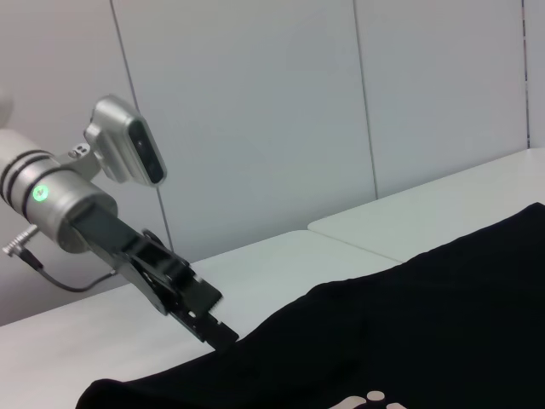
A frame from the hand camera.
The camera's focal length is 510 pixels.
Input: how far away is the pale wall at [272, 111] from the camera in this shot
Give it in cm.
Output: 86.8cm.
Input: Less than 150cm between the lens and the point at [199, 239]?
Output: Yep.
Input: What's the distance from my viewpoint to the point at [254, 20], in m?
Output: 0.829m.
